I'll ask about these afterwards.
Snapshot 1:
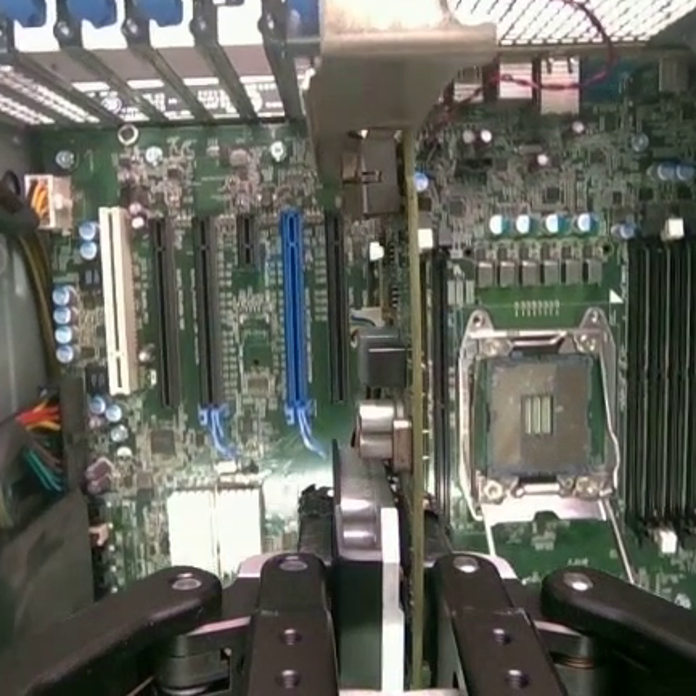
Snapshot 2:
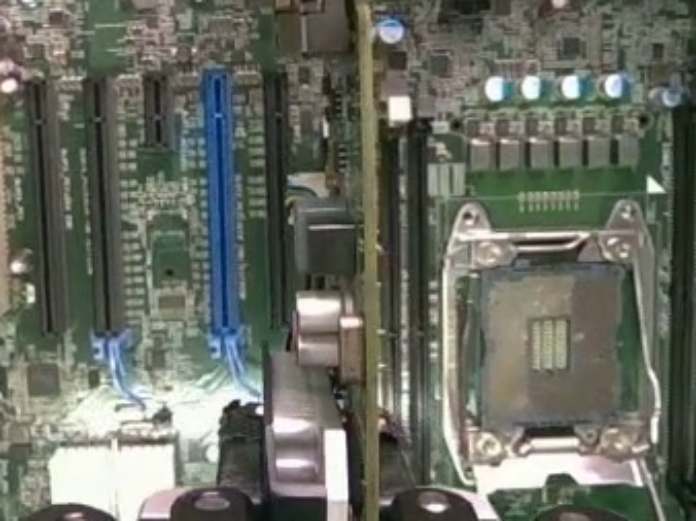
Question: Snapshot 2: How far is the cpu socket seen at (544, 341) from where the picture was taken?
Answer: approximately 28.9cm

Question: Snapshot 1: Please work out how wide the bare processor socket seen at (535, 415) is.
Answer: approximately 7.3cm

